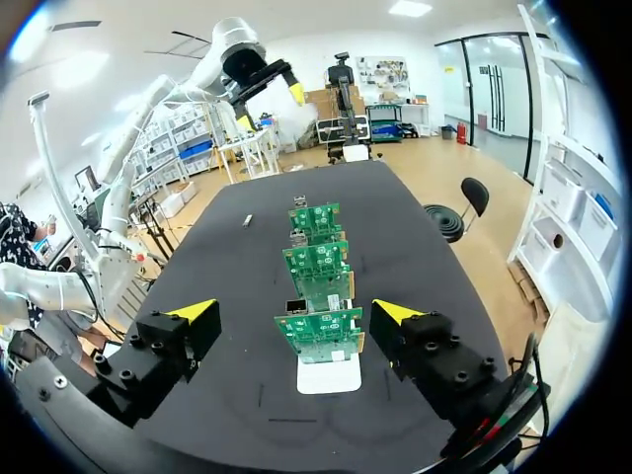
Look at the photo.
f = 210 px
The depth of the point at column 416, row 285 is 29.2 centimeters.
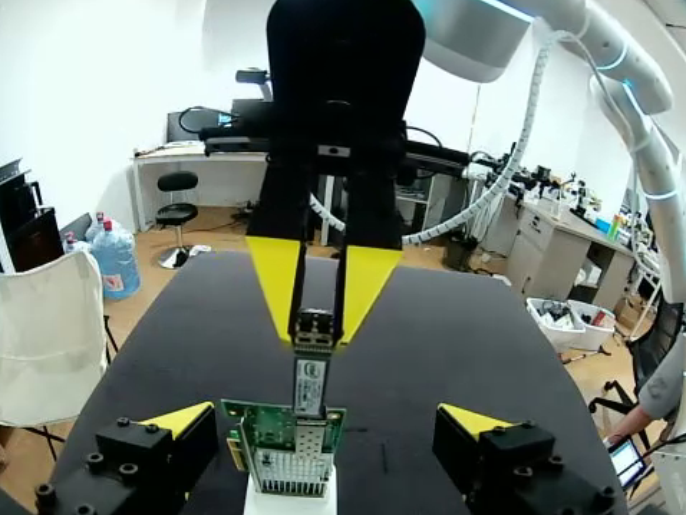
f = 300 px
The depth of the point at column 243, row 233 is 257.5 centimeters.
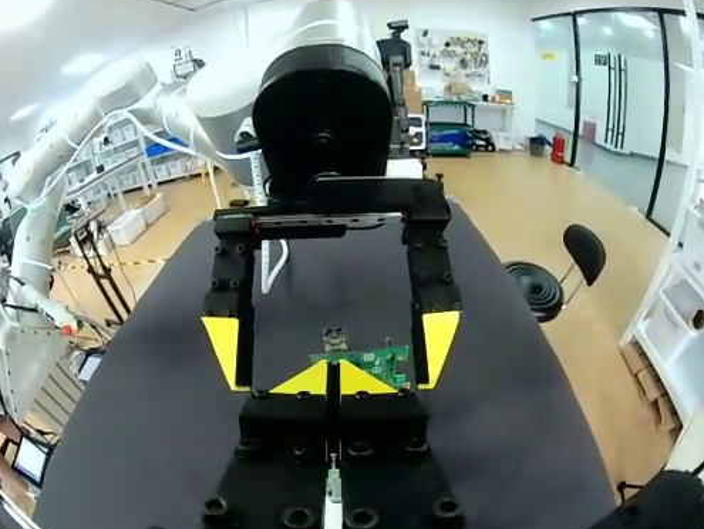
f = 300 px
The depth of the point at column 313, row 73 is 10.4 centimeters.
